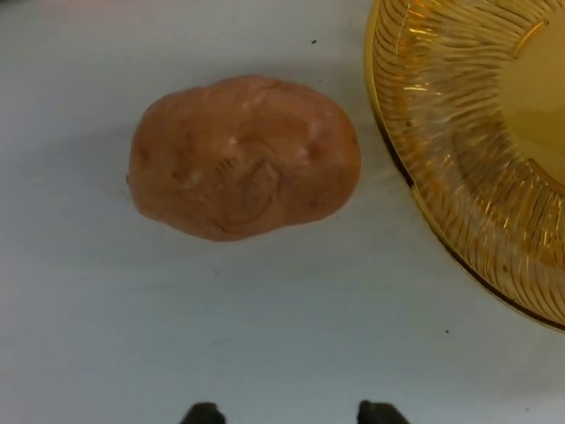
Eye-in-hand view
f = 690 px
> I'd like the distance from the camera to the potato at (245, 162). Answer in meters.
The depth is 0.25 m.
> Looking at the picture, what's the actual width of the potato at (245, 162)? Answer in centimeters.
6 cm wide.
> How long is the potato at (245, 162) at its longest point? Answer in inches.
Roughly 4 in.
